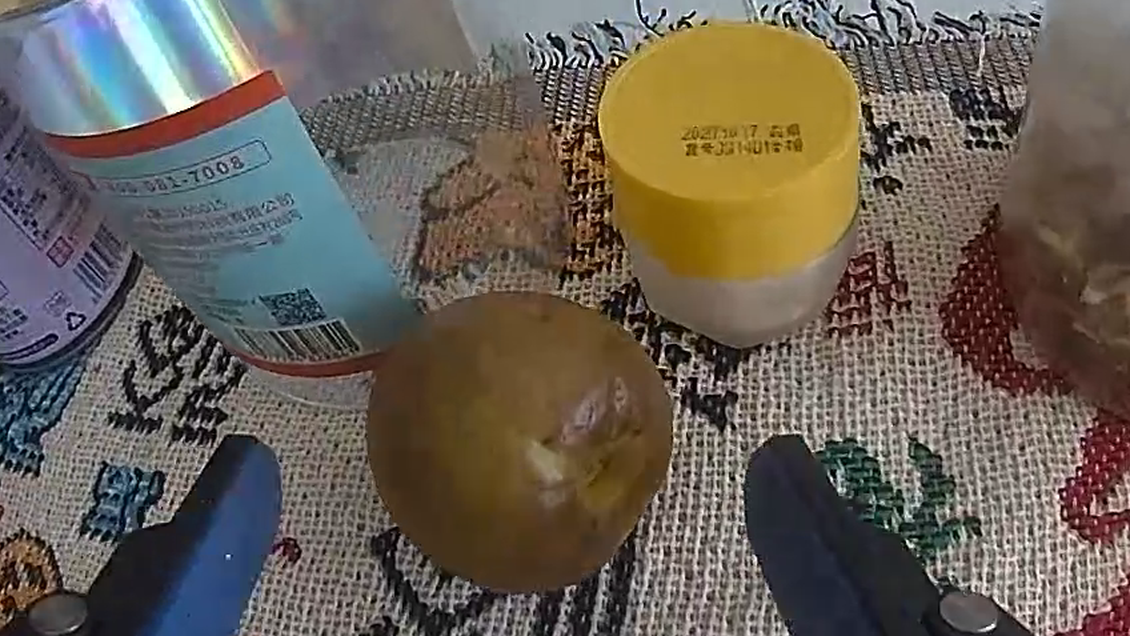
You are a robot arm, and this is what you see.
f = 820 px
Based on the image, is the green-brown fruit located at (521,440) more than 2.3 centimeters across? (yes/no)
=> Yes.
The gold-lidded jar located at (203,66) remains still. In the picture, must the small yellow-capped jar located at (732,178) travel down or up to get to it?
=> Up.
Taking the green-brown fruit located at (521,440) as the fixed target, in which direction, right or left, must the small yellow-capped jar located at (732,178) travel within the frame?
=> Left.
which direction does the gold-lidded jar located at (203,66) need to be dragged to reach the small yellow-capped jar located at (732,178), right or left?
=> Right.
To drag the gold-lidded jar located at (203,66) across to the green-brown fruit located at (521,440), does it go up or down in the image?
=> Down.
